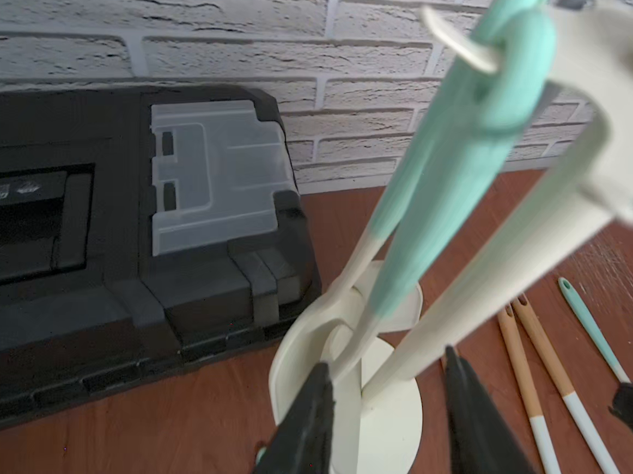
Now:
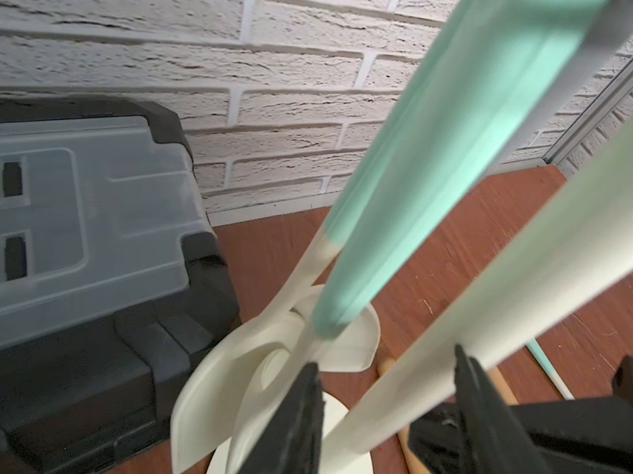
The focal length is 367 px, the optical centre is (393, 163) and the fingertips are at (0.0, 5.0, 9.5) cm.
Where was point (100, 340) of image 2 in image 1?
[219, 259]
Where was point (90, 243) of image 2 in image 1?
[213, 191]
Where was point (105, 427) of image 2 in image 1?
[221, 324]
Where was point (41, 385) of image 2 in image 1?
[183, 282]
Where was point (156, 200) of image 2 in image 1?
[258, 164]
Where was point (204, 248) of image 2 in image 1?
[289, 202]
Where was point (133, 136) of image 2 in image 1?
[244, 115]
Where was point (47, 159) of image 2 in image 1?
[188, 131]
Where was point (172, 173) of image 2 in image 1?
[270, 145]
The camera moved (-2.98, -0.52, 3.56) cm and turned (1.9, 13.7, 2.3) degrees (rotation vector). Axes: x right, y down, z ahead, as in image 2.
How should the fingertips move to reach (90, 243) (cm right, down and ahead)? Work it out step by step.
Same point in image 1: (213, 191)
Lens distortion: small, but non-square pixels can throw off triangulation
Estimated depth ≈ 19.8 cm
Right of the camera ≈ -16.4 cm
Down from the camera ≈ 4.0 cm
Offset = (right, down, depth) − fingertips = (-16.4, 4.0, 19.8) − (0.0, 5.0, 9.5) = (-16.4, -1.0, 10.3) cm
Between the fingers? no
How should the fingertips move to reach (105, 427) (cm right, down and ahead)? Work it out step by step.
Same point in image 1: (221, 324)
Lens distortion: small
With the camera's turn undone = (221, 324) rotated by (-1.9, -13.7, -2.3) degrees = (102, 376)
Disparity in y = 376 − 427 = -51 px
Pixels from centre = 376 − 163 = 213 px
Depth = (focal length × move down − pixels from centre × move ahead) / disparity = (367 × (-0.52) − 213 × 3.56) / (-51) = (-190.84 − 758.28) / (-51) = -949.12 / (-51) = 18.6 cm
Right of the camera ≈ -14.6 cm
Down from the camera ≈ 12.6 cm
Offset = (right, down, depth) − fingertips = (-14.6, 12.6, 18.6) − (0.0, 5.0, 9.5) = (-14.6, 7.6, 9.1) cm
Between the fingers? no
